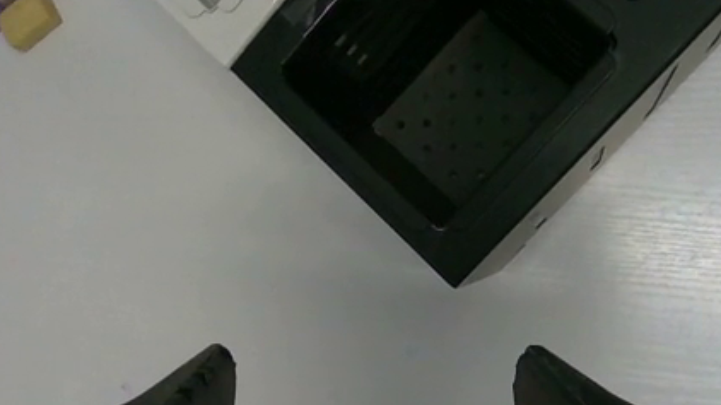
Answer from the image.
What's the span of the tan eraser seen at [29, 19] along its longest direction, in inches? close to 1.4 in
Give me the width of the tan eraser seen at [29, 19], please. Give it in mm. I'd say 25 mm.
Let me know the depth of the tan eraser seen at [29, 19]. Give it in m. Somewhere near 0.390 m.
